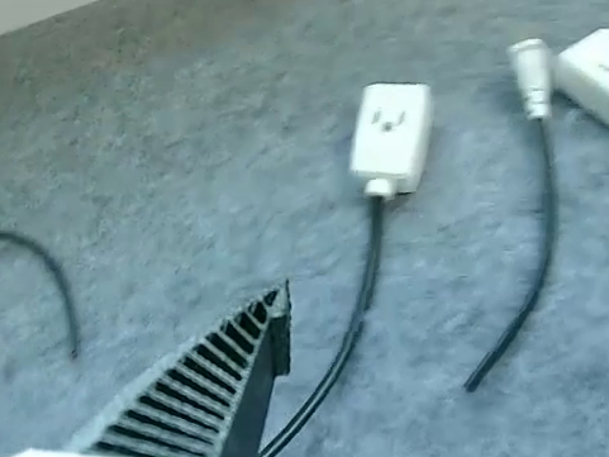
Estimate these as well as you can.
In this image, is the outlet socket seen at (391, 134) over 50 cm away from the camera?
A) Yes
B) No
B)
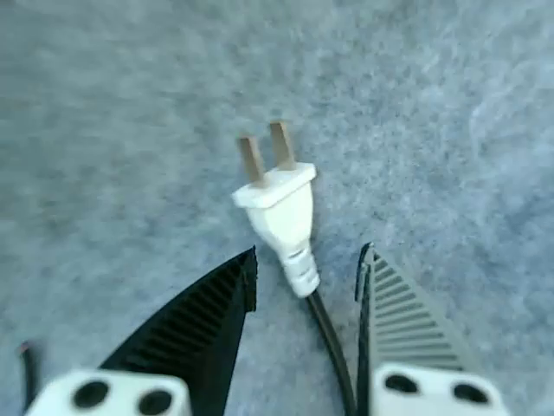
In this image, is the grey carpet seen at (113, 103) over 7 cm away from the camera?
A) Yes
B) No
A)
